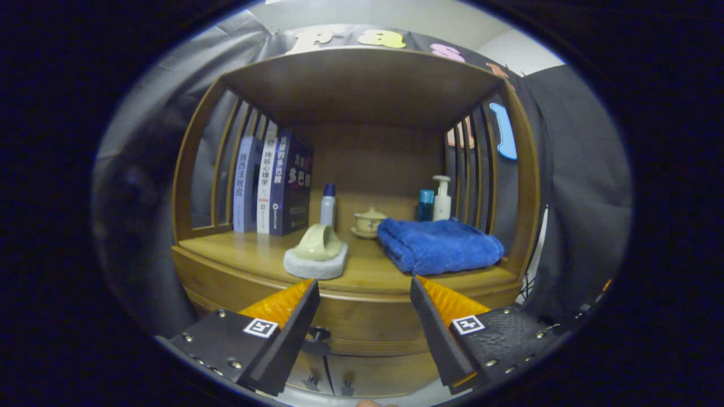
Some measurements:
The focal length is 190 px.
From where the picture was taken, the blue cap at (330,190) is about 0.433 m away.
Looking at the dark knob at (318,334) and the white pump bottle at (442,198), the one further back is the white pump bottle.
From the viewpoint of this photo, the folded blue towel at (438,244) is 0.217 m away.
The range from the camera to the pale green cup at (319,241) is 0.207 m.
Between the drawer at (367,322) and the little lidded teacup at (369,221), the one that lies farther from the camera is the little lidded teacup.
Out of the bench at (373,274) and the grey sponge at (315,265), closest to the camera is the grey sponge.
